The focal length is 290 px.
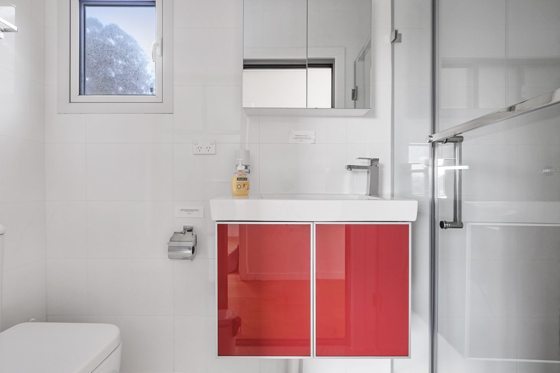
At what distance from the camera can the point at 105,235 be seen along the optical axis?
1.46m

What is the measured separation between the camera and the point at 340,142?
4.80 ft

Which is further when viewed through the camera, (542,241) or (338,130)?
(338,130)

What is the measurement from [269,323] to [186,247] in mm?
541

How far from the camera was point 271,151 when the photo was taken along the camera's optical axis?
1459 millimetres

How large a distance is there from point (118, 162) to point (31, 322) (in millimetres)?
747

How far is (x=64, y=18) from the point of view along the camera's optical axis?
1460 mm

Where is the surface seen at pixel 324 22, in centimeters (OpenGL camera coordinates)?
(21, 76, -133)

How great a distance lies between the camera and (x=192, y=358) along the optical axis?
4.75ft

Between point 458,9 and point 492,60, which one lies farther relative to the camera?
point 458,9

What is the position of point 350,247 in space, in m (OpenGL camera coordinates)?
(0.27, -0.23, -1.09)

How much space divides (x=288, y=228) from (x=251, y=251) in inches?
6.6

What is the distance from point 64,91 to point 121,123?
0.33 m

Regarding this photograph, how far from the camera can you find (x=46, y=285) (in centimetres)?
146

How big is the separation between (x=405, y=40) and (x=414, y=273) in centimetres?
106

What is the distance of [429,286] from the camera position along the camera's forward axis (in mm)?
1128

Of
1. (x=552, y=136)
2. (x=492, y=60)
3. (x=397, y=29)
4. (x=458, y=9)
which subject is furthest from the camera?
(x=397, y=29)

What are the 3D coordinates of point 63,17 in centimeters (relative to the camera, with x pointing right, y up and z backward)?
(-110, 86, -146)

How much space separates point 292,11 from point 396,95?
638 millimetres

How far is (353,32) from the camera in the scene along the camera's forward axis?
134 cm

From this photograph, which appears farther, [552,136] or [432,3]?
[432,3]

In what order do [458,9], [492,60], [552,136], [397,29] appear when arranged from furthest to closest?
[397,29]
[458,9]
[492,60]
[552,136]

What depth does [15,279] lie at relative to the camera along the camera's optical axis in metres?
1.29
